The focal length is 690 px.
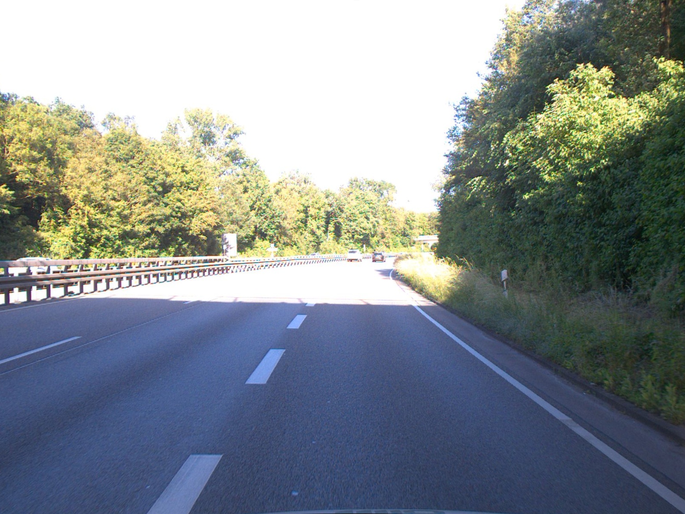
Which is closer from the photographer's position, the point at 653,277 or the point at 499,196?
the point at 653,277

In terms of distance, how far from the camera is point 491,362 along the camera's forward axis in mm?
9943

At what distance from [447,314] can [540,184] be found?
6531 millimetres

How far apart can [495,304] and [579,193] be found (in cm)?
471

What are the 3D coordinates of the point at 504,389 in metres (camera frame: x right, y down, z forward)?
(1.89, 1.47, 8.02)

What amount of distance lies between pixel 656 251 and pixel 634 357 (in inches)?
300

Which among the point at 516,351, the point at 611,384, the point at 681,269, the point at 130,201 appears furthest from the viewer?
the point at 130,201

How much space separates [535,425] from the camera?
6.33m

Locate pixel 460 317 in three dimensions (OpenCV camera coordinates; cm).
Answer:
(291, 141, 1707)

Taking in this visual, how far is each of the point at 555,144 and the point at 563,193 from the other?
1.80 m

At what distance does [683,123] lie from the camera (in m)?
13.6

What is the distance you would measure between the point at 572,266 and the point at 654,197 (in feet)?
20.0

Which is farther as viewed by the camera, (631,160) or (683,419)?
(631,160)

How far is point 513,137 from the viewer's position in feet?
79.6

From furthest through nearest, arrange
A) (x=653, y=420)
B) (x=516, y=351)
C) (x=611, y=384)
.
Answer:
(x=516, y=351) > (x=611, y=384) > (x=653, y=420)

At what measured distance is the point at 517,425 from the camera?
631 cm

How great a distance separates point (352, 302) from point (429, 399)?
14267 millimetres

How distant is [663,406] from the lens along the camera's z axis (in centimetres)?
657

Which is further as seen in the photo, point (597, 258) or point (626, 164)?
point (597, 258)

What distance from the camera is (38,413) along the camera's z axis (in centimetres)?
661

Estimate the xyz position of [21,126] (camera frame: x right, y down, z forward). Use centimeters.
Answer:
(-2657, -1032, 5759)

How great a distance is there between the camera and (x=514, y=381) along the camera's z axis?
850cm

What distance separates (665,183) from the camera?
13.8 m
